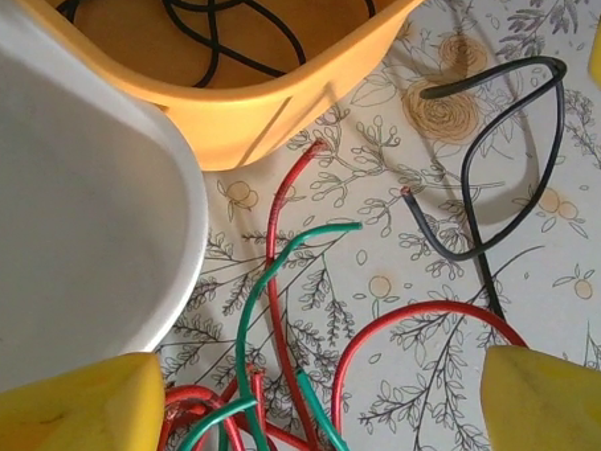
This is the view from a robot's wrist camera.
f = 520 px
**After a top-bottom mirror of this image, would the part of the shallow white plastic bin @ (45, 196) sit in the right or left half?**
left

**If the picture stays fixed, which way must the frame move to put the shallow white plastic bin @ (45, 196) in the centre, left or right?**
left

